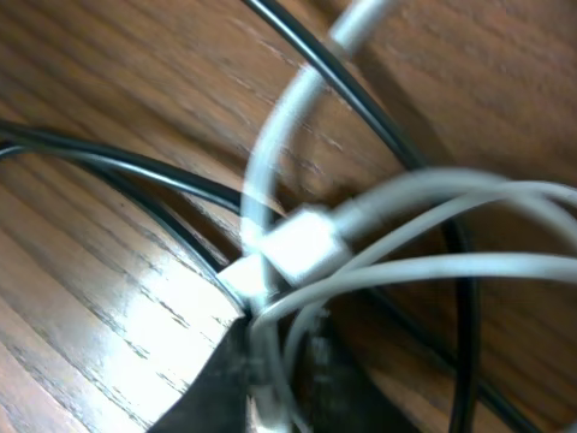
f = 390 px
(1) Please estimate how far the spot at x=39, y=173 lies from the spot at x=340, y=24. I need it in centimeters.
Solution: Roughly 8.9 cm in a straight line.
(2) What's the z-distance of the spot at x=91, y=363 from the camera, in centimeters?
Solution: The depth is 11.2 cm.
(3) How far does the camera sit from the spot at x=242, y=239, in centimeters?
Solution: I'd estimate 9.9 cm.
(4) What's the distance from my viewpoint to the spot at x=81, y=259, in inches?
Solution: Approximately 4.2 in.
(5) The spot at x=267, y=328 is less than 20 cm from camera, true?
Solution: yes
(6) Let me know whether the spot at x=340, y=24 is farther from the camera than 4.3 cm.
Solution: yes
